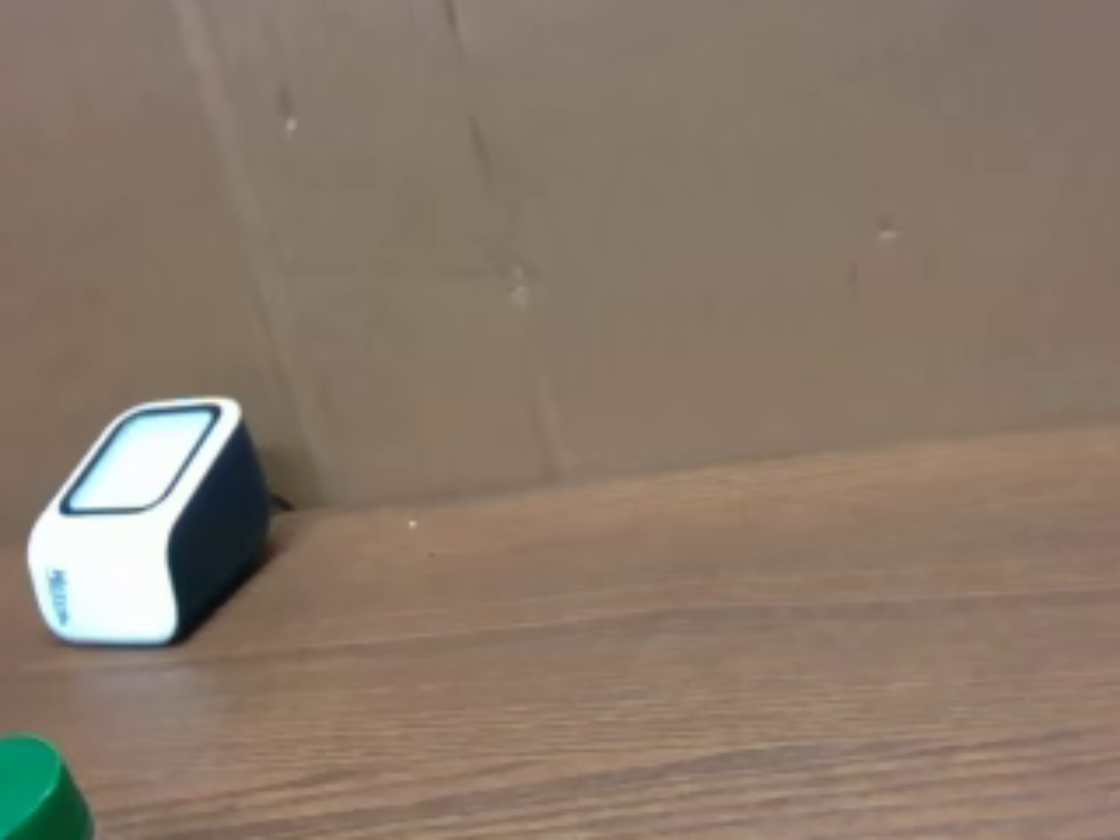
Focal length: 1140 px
(1) If you were moving the white barcode scanner instead, would you move it left or right, as the camera sees it, to put it dead centre?
A) left
B) right
Solution: B
(2) Which direction, right or left, would a camera pan that heads toward the white barcode scanner?
A) left
B) right
Solution: A
